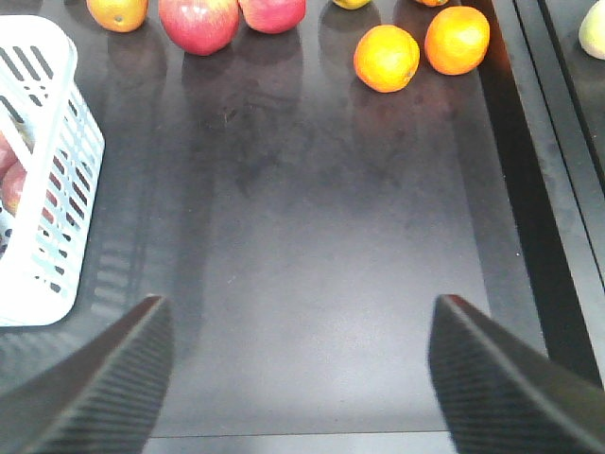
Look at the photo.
**Question:** Work out how far the point at x=569, y=107 is from the camera's viewpoint. Tell me briefly.
**Answer:** That's 48.4 centimeters.

**Question:** Is the point at x=466, y=351 or is the point at x=265, y=85 the farther one from the camera? Tell me briefly.
**Answer:** The more distant is the point at x=265, y=85.

**Question:** Let me know the depth of the point at x=593, y=17. Tell me briefly.
**Answer:** 58.0 centimeters or so.

**Question:** So how far is the point at x=569, y=107 from the point at x=466, y=351? Tell me briefly.
**Answer:** About 47.5 centimeters.

**Question:** which is nearer, the point at x=117, y=408 or the point at x=480, y=91
Tell me briefly.
**Answer:** The point at x=117, y=408 is in front.

**Question:** I'd like the distance from the camera to the point at x=305, y=257. Tell me briefly.
**Answer:** It's about 48.8 centimeters away.

